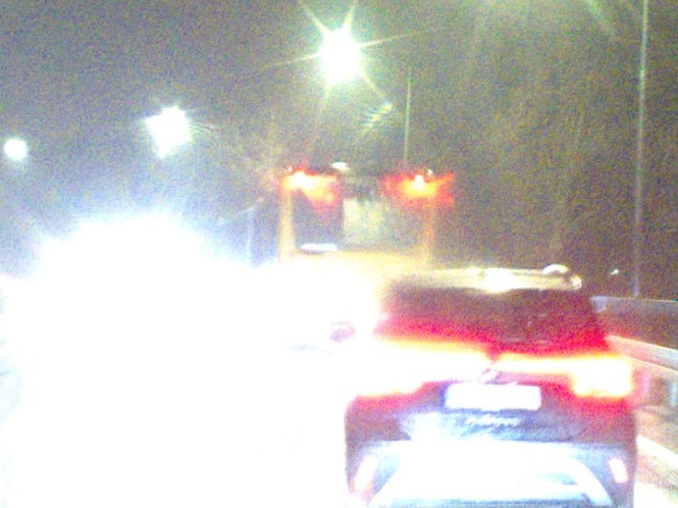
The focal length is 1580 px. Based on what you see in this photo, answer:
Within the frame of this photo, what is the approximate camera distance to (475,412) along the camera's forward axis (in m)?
8.16

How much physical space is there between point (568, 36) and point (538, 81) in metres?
1.51

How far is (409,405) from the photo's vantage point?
8193 millimetres

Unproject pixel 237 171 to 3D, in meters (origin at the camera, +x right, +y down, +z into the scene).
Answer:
(-3.68, -2.93, 59.61)

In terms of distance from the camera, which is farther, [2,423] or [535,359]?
[2,423]

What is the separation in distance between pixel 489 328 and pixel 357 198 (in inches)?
654

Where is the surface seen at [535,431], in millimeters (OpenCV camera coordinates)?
(1013, 872, 8135)

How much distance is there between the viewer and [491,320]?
8.21 m

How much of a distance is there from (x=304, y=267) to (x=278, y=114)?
35637 millimetres

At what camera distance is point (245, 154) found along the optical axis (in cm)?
5933

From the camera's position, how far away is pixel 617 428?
8144 millimetres

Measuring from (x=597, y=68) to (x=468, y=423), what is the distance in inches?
1262

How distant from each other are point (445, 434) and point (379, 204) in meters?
16.8

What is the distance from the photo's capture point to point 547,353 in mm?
8196

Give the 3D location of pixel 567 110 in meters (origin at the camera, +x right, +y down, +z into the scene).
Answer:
(5.63, -3.39, 38.85)

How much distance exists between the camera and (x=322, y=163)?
24723 mm

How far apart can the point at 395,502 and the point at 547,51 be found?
31324 millimetres

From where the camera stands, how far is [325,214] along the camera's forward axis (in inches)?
976

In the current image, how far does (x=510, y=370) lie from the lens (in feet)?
26.8
